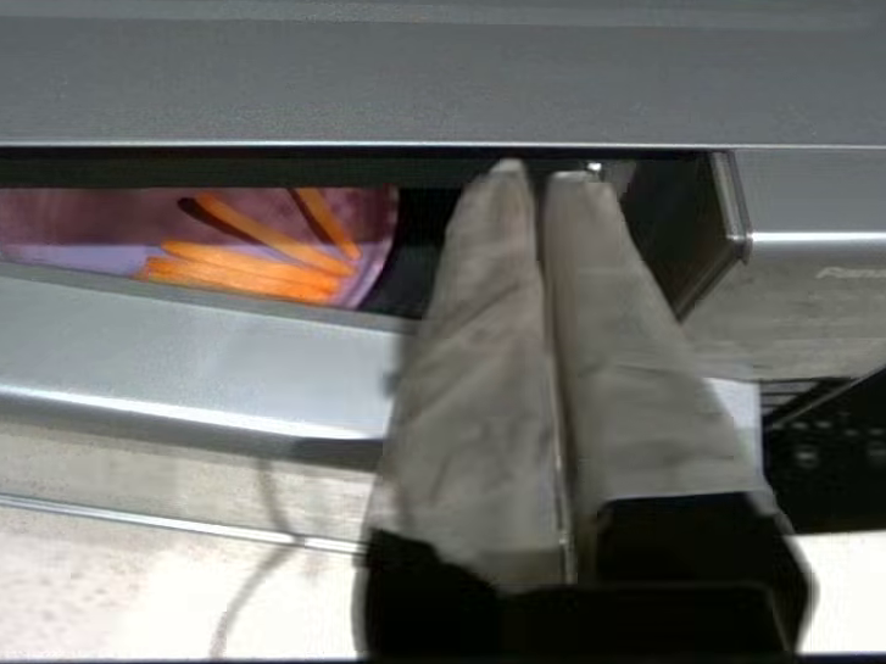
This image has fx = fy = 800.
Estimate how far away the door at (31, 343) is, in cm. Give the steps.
True size ≈ 3.3 cm
Endpoints: (20, 420), (40, 281)
Size in the image = √((40 − 20)² + (420 − 281)²) = 140 px
Distance from the camera = focal length × true size / size in the image = 800 × 3.3 / 140 = 18.9 cm
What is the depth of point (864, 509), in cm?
45.4
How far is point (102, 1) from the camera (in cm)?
22.4
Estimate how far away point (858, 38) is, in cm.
23.2
